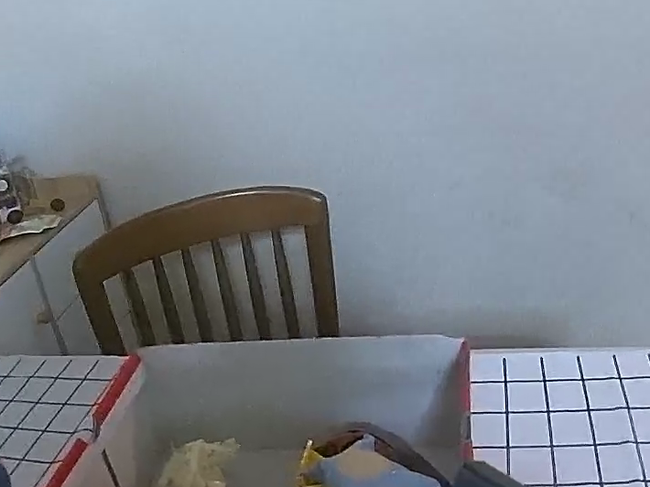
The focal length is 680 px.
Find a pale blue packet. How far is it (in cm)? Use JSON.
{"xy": [373, 483], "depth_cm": 43.2}
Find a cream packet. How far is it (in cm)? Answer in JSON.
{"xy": [199, 468], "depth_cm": 53.2}
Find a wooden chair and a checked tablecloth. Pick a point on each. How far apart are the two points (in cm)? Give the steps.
Wooden chair: at (212, 271), depth ~ 125.6 cm
Checked tablecloth: at (615, 417), depth ~ 53.0 cm
Offset across the image ~ 41.0 cm
Depth offset = 125.6 - 53.0 = 72.6 cm
Distance = sqrt(offset across the image**2 + depth offset**2) = sqrt(41.0**2 + 72.6**2) = 83.4 cm
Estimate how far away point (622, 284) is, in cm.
124.3
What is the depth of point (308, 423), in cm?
57.5
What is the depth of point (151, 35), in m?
1.229
